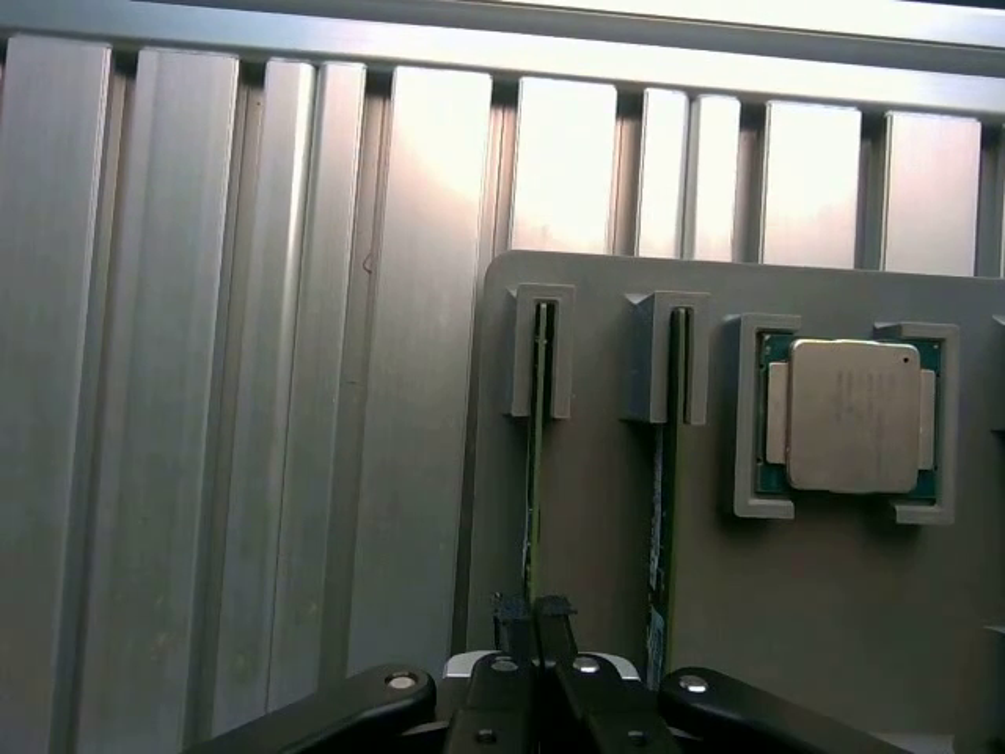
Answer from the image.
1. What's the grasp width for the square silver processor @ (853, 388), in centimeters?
3.8cm
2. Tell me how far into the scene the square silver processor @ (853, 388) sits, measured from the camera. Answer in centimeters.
17.3cm
